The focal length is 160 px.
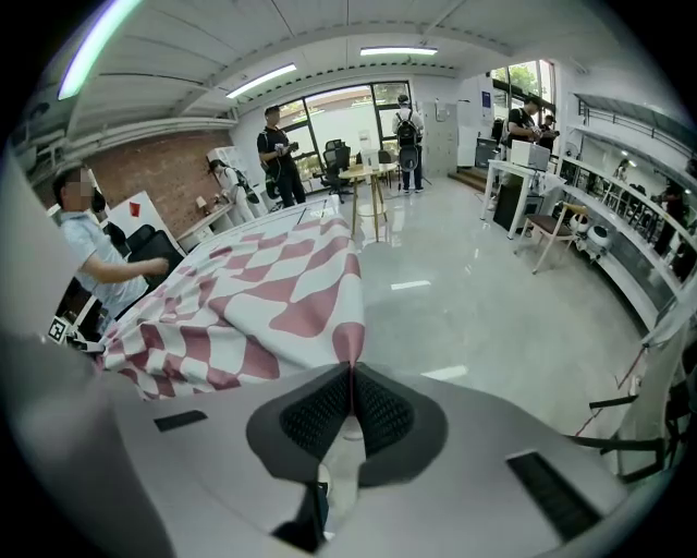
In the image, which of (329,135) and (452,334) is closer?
(452,334)

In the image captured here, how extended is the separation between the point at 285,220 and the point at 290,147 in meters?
2.134

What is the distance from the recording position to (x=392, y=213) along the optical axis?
249.1 centimetres

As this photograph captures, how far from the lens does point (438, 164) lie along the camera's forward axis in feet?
12.024

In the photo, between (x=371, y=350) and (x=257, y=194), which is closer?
(x=371, y=350)

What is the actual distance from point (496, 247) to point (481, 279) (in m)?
0.619

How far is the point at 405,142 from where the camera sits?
233.0cm

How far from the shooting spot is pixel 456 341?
3.085 feet

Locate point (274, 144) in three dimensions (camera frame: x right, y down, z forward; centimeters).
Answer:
(-99.2, -182.2, 168.6)

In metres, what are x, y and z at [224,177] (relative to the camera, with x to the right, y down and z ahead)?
(-2.323, -1.966, 2.318)

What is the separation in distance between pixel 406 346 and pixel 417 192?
3264 millimetres

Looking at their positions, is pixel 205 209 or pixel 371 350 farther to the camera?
pixel 205 209

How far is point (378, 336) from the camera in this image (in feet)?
3.611

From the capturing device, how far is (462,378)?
775 mm

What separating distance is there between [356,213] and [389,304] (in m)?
1.316

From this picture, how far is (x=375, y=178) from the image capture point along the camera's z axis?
5.092 ft

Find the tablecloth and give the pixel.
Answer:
(256, 300)

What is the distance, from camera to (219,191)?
9.886 ft
